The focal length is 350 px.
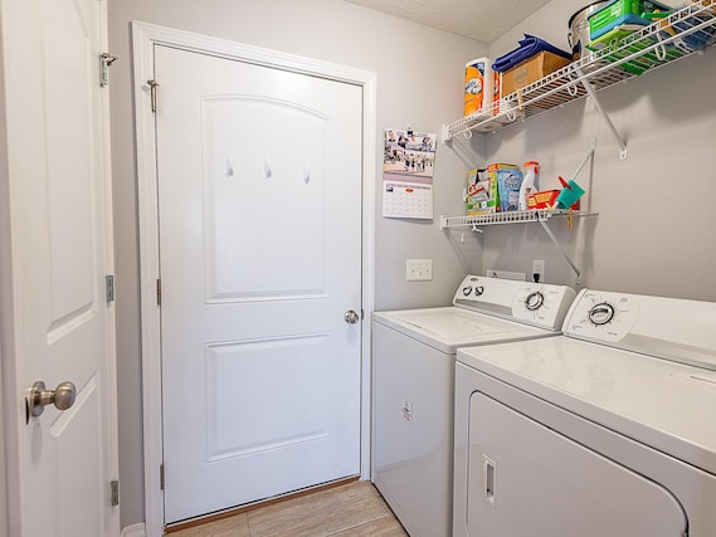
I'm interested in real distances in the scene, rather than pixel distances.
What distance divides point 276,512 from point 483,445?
46.6 inches

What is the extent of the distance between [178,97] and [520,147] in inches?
67.3

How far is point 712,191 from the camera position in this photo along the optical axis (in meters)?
1.14

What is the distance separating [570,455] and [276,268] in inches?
54.1

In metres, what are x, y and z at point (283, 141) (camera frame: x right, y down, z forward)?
(-0.36, -0.62, 1.72)

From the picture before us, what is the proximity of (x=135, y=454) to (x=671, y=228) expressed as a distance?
2.33 m

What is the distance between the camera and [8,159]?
2.06ft

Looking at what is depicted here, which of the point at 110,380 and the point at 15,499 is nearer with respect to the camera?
the point at 15,499

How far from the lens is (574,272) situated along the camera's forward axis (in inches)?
62.4

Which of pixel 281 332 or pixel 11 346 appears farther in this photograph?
pixel 281 332

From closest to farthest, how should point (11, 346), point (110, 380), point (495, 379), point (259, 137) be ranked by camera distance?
point (11, 346), point (495, 379), point (110, 380), point (259, 137)

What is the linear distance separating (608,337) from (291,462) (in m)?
1.55

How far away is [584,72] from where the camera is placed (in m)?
1.34

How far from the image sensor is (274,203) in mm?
1723

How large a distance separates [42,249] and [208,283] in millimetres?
862

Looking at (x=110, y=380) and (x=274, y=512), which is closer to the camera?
(x=110, y=380)

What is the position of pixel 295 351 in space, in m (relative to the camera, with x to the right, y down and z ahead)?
(-0.32, 0.42, 1.80)

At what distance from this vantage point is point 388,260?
1.96 metres

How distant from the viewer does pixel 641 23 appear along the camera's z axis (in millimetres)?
1057

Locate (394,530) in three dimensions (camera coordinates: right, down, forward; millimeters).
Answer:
(167, 1187, 1584)

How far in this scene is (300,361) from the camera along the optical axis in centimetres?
181

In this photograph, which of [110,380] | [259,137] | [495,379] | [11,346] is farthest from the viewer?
[259,137]

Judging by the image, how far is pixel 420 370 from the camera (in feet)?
4.64
